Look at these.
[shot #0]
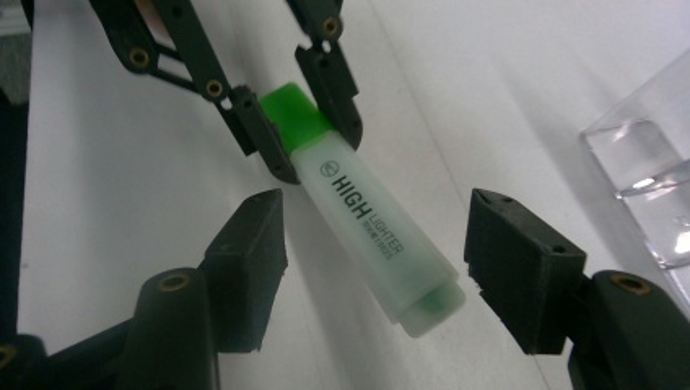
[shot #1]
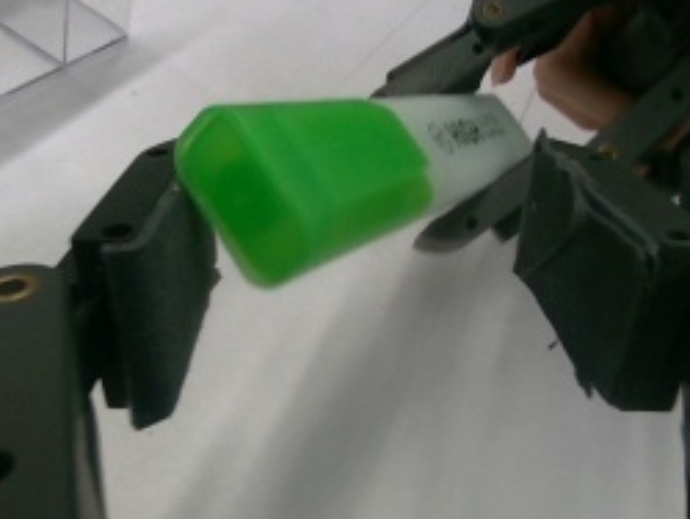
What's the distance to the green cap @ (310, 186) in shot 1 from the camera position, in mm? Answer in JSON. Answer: {"value_mm": 87}
